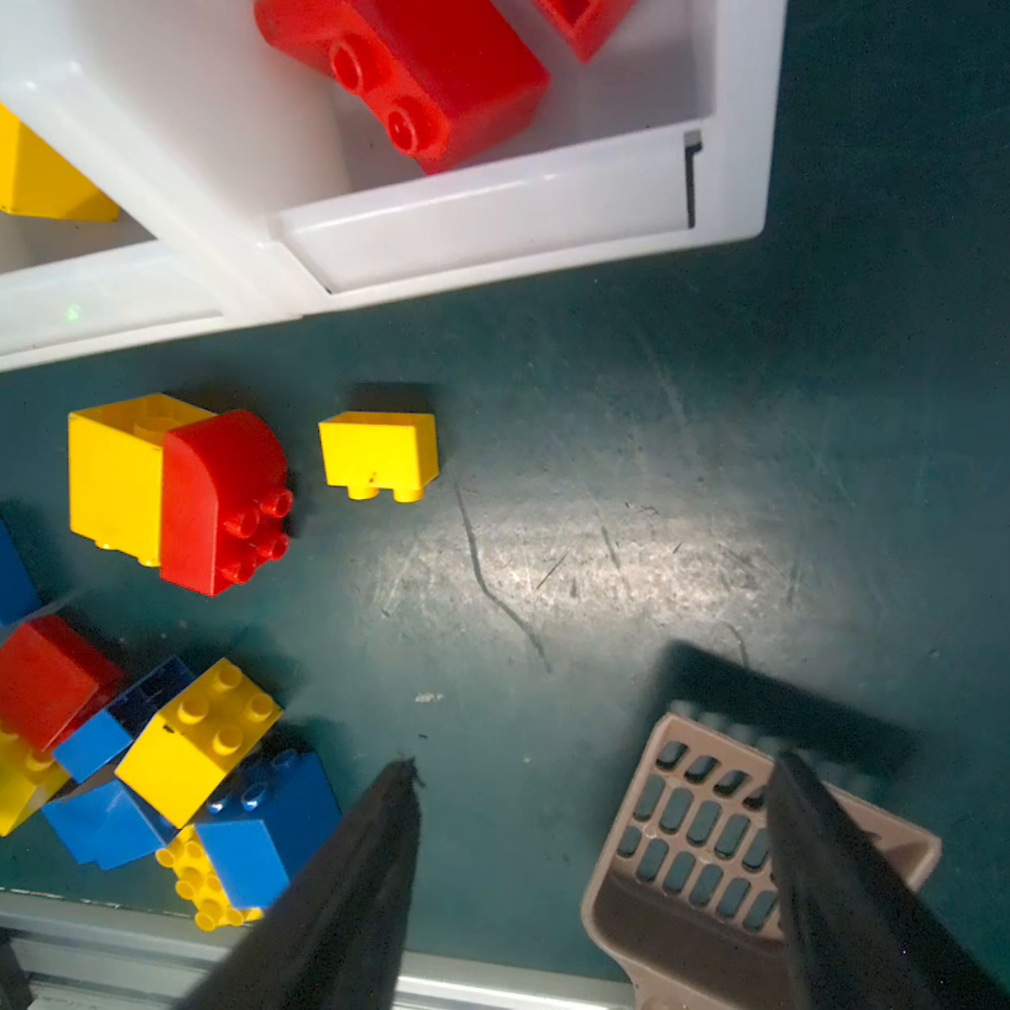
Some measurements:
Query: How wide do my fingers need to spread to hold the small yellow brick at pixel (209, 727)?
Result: 3.1 cm
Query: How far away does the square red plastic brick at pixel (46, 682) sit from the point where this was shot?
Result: 22.1 cm
